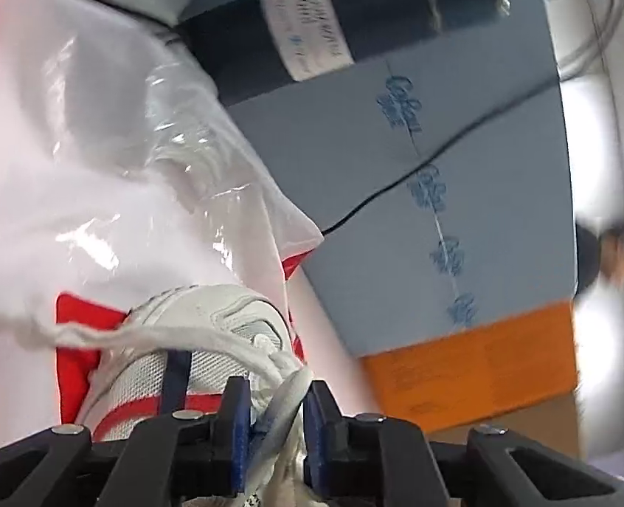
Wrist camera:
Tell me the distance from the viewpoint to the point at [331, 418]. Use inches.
4.5 in
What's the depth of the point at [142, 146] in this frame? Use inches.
9.2 in
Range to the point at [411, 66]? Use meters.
0.415 m
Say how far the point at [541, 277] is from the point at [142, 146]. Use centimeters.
48.2 cm
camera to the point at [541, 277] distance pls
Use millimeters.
577 mm
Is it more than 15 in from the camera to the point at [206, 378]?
No
